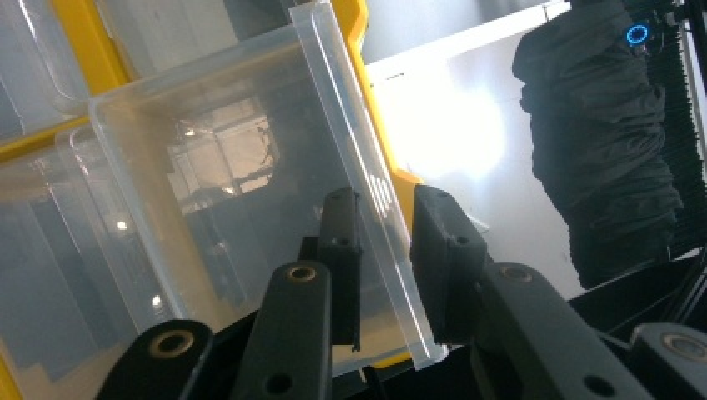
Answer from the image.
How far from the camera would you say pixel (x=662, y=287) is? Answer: Close to 133 cm.
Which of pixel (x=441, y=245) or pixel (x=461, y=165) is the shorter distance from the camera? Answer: Pixel (x=441, y=245), by the look of it.
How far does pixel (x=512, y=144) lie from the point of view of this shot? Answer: It's 220 cm away.
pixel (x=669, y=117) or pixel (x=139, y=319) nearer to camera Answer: Pixel (x=139, y=319), it seems.
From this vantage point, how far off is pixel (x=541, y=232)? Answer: Around 247 cm.
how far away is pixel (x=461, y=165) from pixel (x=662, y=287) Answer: Somewhere around 114 cm.
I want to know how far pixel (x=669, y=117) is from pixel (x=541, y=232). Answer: ~123 cm
